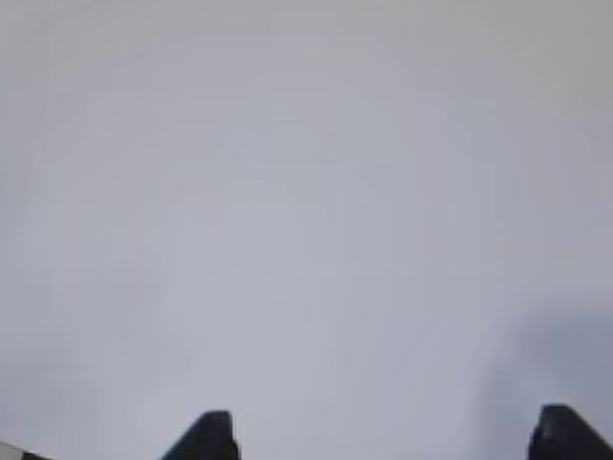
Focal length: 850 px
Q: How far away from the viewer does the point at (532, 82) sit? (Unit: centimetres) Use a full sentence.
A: The distance from the camera to the point at (532, 82) is 46.9 cm.
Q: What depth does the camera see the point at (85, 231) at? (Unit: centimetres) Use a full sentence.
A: The estimated depth of the point at (85, 231) from the camera is 49.9 cm.
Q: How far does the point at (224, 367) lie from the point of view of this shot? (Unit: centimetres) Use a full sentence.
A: Along the camera's viewing axis, the point at (224, 367) is 44.1 cm out.
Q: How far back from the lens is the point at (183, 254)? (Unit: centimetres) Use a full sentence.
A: The distance from the camera to the point at (183, 254) is 47.6 cm.
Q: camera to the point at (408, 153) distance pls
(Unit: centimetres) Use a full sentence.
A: The depth at the point at (408, 153) is 46.9 cm.
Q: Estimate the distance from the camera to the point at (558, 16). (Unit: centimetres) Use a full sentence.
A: The camera sees the point at (558, 16) at a depth of 48.2 cm.
